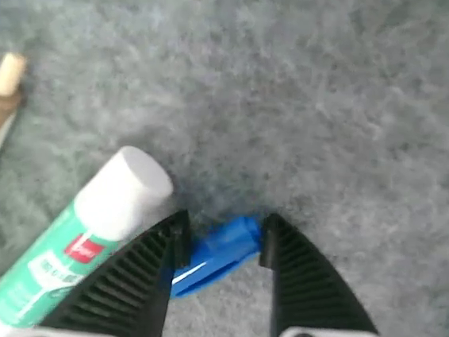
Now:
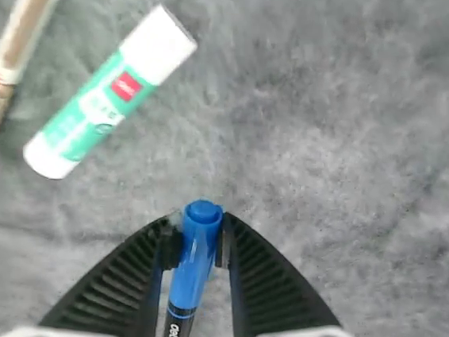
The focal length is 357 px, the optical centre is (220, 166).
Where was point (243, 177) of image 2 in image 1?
[241, 322]
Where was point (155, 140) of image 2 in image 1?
hidden
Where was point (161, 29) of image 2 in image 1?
[123, 179]
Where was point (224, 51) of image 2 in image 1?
[206, 186]
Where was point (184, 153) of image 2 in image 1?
hidden
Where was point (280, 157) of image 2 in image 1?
hidden
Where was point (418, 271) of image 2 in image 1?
out of view
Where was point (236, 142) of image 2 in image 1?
[229, 284]
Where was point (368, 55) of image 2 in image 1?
[383, 181]
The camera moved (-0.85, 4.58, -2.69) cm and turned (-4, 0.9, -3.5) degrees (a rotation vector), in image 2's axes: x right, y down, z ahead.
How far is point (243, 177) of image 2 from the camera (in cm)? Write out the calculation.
In image 1: (241, 322)
Lens distortion: small
With the camera's turn undone = (241, 322) rotated by (4, -0.9, 3.5) degrees = (226, 294)
Parallax in y = 294 - 177 = 117 px
Pixels from centre = 294 - 166 = 128 px
Depth = (focal length * move down - pixels from centre * move ahead) / parallax = (357 * 4.58 - 128 * (-2.69)) / 117 = (1635.06 - (-344.32)) / 117 = 1979.38 / 117 = 16.9 cm
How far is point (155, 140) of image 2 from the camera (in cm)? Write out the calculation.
In image 1: hidden, so can't triangulate
Depth by eye ≈ 16.5 cm
